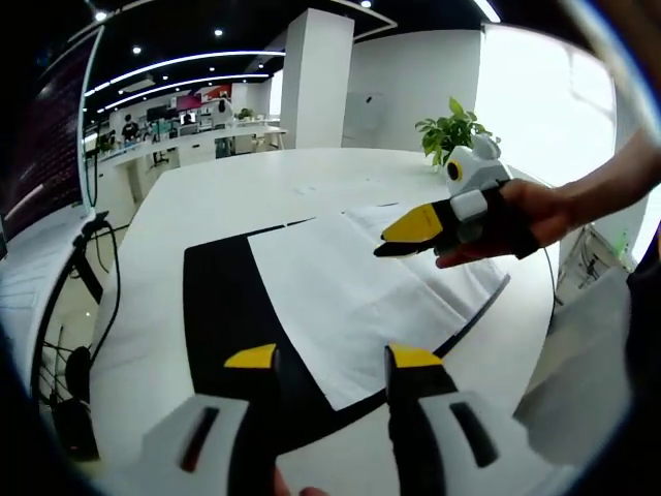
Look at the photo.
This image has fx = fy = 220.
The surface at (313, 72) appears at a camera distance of 210.3 centimeters.
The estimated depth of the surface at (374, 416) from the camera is 14.3 centimeters.
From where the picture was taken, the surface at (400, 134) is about 264.3 centimeters away.
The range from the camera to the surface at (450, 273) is 29.4 centimeters.
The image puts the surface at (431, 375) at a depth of 7.1 centimeters.
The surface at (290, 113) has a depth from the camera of 248.4 centimeters.
